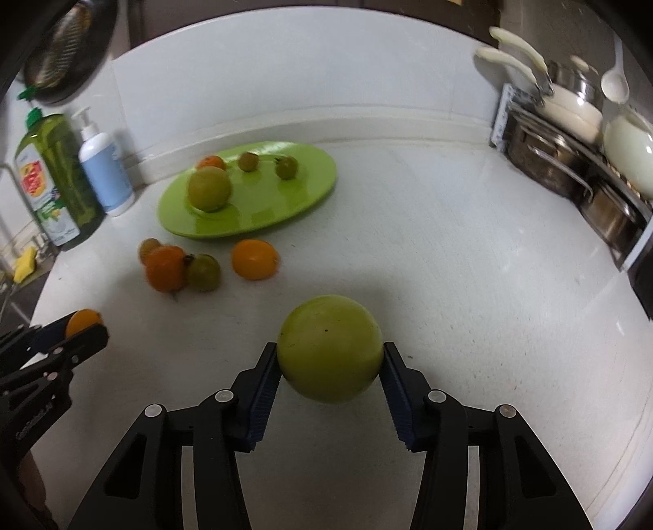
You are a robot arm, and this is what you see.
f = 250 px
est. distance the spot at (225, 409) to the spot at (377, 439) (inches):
3.8
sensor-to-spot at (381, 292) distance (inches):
7.5
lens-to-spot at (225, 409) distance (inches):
2.7
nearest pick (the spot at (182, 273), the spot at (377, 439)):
spot at (377, 439)
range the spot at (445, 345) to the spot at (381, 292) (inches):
2.5
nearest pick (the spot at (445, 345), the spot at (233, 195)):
spot at (445, 345)
